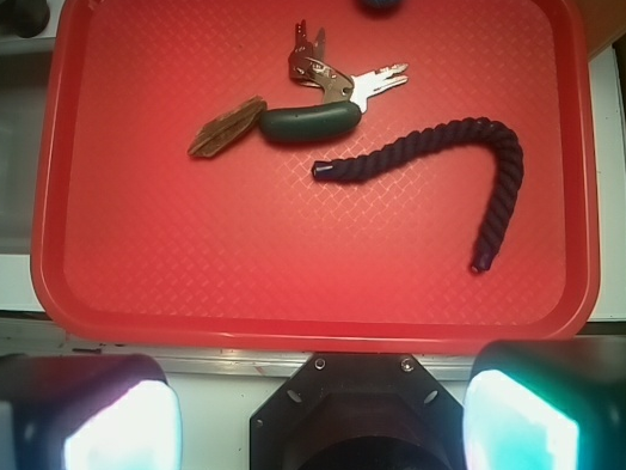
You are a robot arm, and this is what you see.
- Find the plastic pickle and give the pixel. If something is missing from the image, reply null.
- column 311, row 124
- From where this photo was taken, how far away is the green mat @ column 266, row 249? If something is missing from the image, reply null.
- null
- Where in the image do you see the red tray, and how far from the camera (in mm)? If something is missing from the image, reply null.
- column 306, row 299, 289 mm
